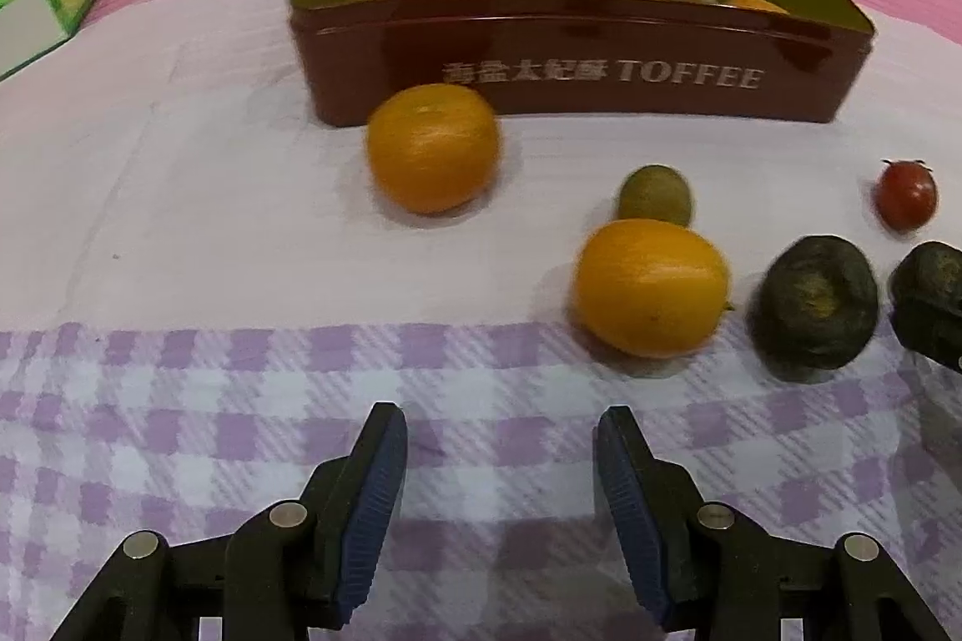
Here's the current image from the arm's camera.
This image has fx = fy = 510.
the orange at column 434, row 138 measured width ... 3.9 cm.
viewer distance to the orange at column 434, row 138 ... 13.5 cm.
